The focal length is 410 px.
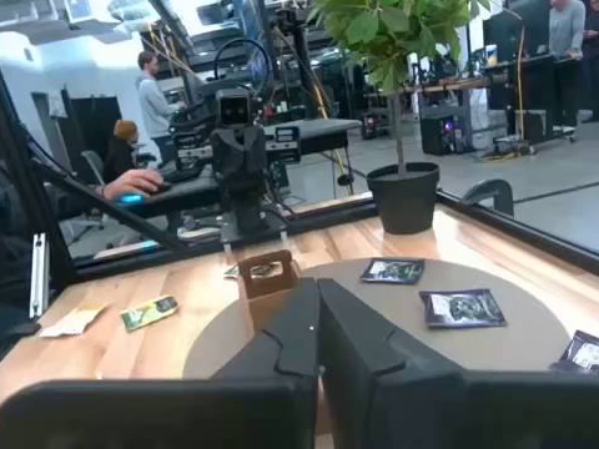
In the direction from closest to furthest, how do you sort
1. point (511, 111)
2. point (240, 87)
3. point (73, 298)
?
point (240, 87), point (73, 298), point (511, 111)

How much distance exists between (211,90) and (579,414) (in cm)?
63.9

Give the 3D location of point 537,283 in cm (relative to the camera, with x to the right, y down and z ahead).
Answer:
(26.5, 6.6, 46.2)

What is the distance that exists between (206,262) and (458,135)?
4.548 m

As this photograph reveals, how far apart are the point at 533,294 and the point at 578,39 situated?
4671 mm

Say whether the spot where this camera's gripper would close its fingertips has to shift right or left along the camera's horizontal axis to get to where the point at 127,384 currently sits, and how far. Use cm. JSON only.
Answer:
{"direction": "left", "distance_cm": 2.0}

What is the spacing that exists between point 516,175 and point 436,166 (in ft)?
11.383

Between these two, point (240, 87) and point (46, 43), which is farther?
point (46, 43)

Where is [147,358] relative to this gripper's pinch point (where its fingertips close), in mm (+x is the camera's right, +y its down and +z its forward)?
(-179, 135, 344)

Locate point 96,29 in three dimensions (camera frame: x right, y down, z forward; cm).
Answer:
(-196.1, -188.9, 379.2)

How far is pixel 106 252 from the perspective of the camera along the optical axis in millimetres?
833

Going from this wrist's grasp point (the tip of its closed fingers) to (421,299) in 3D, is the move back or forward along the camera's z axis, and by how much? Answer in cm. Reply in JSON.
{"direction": "forward", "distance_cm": 36.2}

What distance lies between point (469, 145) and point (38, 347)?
481.4cm

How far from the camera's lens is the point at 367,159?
443.8 cm

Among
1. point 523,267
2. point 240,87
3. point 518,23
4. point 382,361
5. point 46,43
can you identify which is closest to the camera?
point 382,361

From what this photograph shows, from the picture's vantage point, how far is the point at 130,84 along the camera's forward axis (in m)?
3.988

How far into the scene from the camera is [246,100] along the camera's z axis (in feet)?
1.938

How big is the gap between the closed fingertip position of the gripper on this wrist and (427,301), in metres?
0.380

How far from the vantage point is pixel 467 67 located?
4.415m

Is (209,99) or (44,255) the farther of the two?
(44,255)

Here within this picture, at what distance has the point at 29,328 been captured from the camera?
567mm

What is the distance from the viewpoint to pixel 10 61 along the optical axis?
3.675m

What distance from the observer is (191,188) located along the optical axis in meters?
1.047

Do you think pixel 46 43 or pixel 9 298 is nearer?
pixel 9 298

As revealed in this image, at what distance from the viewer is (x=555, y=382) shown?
0.119 feet

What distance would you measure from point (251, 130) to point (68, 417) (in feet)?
1.818

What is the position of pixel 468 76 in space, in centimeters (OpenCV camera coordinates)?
(181.5, -159.5, 443.0)
